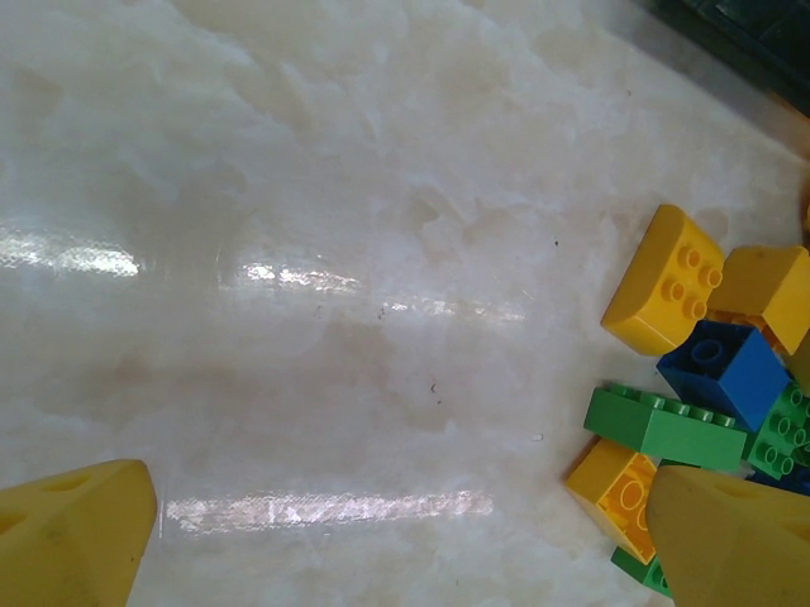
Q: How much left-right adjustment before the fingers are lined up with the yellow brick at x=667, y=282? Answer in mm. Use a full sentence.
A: The sideways correction needed to align the end effector with the yellow brick at x=667, y=282 is 111 mm right.
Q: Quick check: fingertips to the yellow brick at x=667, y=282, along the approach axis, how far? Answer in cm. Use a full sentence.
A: The remaining forward travel before the fingers are even with the yellow brick at x=667, y=282 is 12.2 cm.
